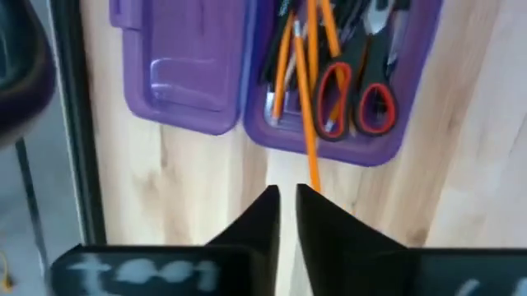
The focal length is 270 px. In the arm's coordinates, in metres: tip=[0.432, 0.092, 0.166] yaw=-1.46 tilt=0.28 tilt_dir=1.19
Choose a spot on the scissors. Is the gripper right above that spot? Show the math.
Scissors: pixel (361, 62)
Going straight down, the gripper lands at: (314, 139)
Gap right in the image ≈ 0.035 m
Gap up in the image ≈ 0.065 m
Image right, in the arm's axes = (cos(yaw), sin(yaw)) = (cos(-1.46), sin(-1.46)) = (0.111, -0.994)
Image up, in the arm's axes = (-sin(yaw), cos(yaw)) = (0.994, 0.111)
Move = gap right × image right + gap up × image up = 0.035 × (0.111, -0.994) + 0.065 × (0.994, 0.111) = (0.068, -0.028) m
Goal = tip + move = (0.432, 0.092) + (0.068, -0.028) = (0.500, 0.064) m
Length of the move = √(0.068² + (-0.028)²) = 0.074 m
Lined up (within 0.02 m)? 0.074 ≥ 0.02, so no
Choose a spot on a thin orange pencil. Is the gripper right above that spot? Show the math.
Thin orange pencil: pixel (286, 37)
Going straight down, the gripper lands at: (314, 139)
Gap right in the image ≈ -0.029 m
Gap up in the image ≈ 0.090 m
Image right, in the arm's axes = (cos(yaw), sin(yaw)) = (cos(-1.46), sin(-1.46)) = (0.111, -0.994)
Image up, in the arm's axes = (-sin(yaw), cos(yaw)) = (0.994, 0.111)
Move = gap right × image right + gap up × image up = -0.029 × (0.111, -0.994) + 0.090 × (0.994, 0.111) = (0.086, 0.039) m
Goal = tip + move = (0.432, 0.092) + (0.086, 0.039) = (0.518, 0.131) m
Length of the move = √(0.086² + 0.039²) = 0.094 m
Lined up (within 0.02 m)? 0.094 ≥ 0.02, so no
